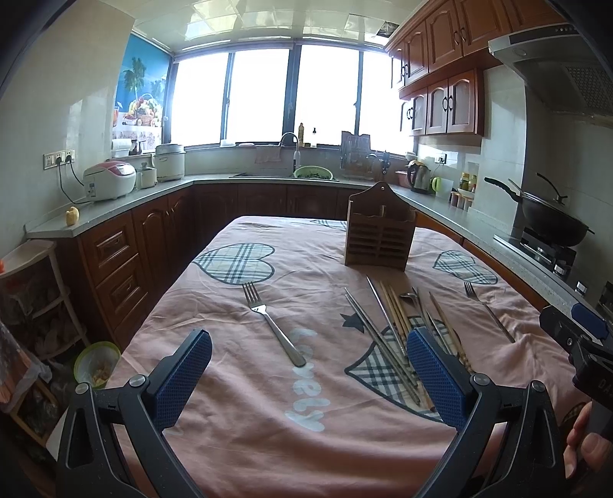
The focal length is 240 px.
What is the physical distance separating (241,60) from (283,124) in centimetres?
87.0

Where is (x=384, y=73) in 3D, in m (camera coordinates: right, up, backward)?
(0.737, 1.783, -1.724)

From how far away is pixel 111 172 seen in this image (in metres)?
0.922

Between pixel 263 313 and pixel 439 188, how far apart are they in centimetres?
177.7

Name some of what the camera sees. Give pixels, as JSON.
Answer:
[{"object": "small bin", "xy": [96, 362]}]

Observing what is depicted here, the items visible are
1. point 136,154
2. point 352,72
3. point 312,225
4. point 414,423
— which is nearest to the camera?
point 414,423

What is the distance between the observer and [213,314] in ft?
1.152

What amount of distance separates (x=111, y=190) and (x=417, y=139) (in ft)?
8.184

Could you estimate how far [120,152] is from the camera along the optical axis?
1082mm

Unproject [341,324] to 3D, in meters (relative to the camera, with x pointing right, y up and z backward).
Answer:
(0.050, -0.095, -0.344)

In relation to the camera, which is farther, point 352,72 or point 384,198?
point 352,72

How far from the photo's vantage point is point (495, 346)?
0.245 metres

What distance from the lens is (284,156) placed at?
6.344ft

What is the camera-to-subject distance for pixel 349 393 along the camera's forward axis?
9.17 inches

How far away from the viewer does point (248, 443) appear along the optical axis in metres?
0.171

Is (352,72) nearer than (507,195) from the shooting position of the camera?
No

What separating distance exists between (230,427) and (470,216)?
1.457 metres

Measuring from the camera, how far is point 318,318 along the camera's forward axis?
354 mm
